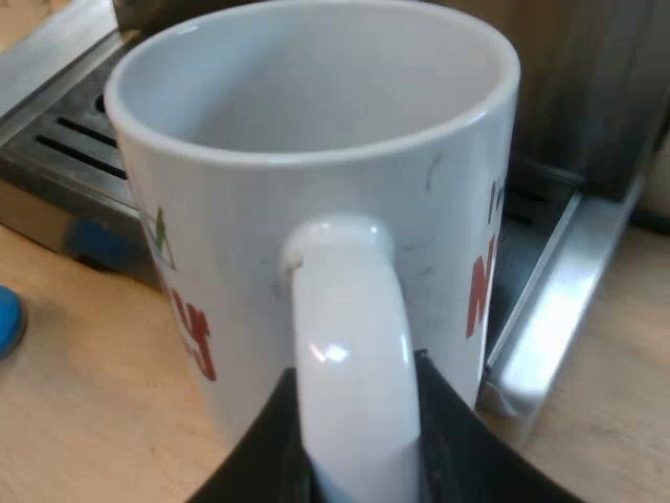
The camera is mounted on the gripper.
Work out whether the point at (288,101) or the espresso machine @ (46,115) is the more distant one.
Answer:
the espresso machine @ (46,115)
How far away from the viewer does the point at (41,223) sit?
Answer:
35 centimetres
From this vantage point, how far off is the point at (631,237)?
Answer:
36 centimetres
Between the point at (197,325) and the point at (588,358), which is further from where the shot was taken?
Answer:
the point at (588,358)
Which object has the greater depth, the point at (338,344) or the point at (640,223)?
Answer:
the point at (640,223)
